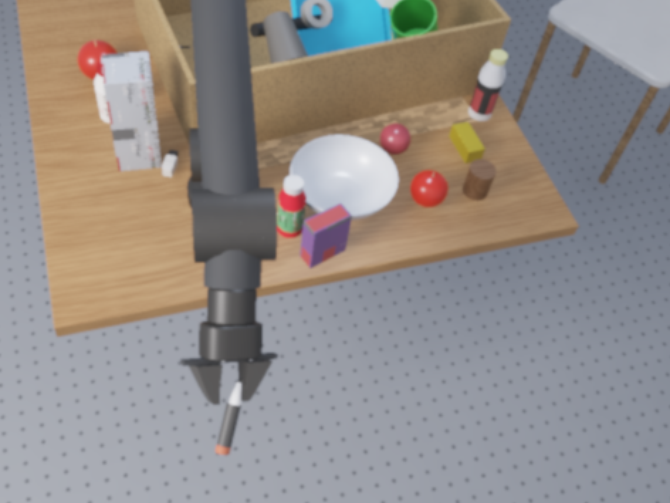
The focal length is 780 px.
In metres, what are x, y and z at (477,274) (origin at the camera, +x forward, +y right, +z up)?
(2.398, 0.436, -0.072)

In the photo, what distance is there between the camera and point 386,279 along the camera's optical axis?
2354 mm

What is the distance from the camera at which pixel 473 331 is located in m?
2.27

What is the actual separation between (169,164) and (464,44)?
57.3 centimetres

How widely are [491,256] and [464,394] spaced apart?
1.629 ft

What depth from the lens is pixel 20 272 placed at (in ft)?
7.34

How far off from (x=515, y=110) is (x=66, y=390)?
69.46 inches

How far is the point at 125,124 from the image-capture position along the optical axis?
1.26 m

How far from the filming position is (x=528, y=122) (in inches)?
111.36

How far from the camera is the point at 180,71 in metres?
1.28

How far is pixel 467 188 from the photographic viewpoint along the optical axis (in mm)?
1371

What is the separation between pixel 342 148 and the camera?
138.0cm

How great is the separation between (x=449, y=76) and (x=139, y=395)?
1.17m

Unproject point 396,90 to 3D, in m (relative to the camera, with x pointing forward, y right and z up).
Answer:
(1.449, 0.114, 0.298)

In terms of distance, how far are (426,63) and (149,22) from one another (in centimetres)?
51.5

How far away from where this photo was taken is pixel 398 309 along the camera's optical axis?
2.29 metres

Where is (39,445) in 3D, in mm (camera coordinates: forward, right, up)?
(1943, -739, -484)
